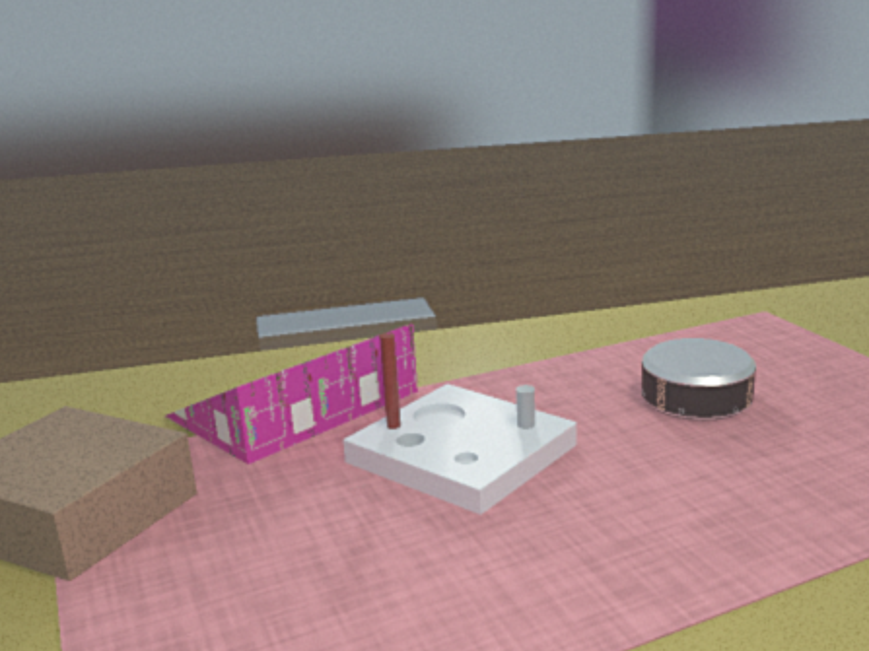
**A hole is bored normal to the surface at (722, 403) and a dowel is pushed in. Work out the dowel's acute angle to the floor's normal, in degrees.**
90

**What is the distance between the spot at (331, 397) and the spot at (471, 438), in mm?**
117

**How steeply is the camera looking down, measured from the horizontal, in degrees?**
21

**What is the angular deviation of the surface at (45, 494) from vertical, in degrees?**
90

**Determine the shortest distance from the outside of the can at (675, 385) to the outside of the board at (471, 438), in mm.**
77

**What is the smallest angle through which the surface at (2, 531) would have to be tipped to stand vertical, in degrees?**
0

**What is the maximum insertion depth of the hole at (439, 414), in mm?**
4

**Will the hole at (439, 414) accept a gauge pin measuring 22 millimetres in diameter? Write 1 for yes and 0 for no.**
1

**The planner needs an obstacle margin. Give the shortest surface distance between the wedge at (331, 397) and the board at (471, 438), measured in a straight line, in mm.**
35

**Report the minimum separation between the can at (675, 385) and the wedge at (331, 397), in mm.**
175

